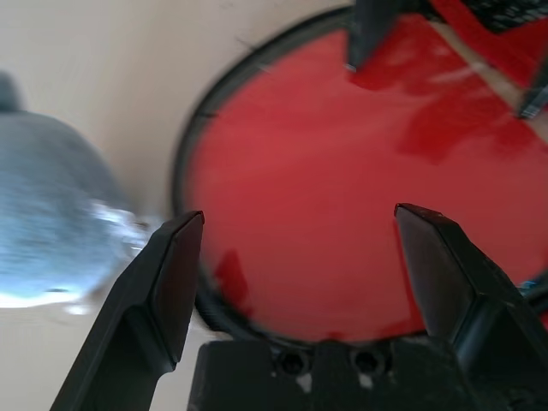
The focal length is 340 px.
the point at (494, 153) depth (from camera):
145 mm
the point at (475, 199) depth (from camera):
140 mm
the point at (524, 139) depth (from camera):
144 mm
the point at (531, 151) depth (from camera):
141 mm
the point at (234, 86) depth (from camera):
194 mm
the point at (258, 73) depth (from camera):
194 mm
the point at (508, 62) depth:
161 mm
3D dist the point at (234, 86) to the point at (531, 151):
149 mm
